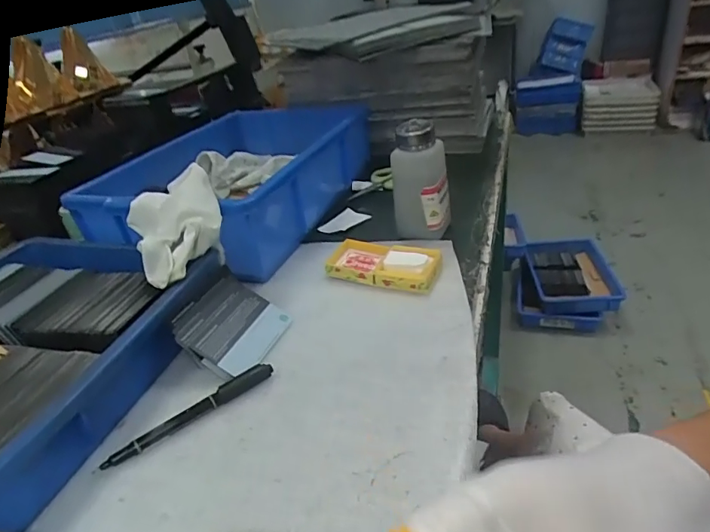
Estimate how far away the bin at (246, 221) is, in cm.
65.0
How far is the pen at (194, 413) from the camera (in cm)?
35.5
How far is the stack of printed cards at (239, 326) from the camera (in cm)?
42.3
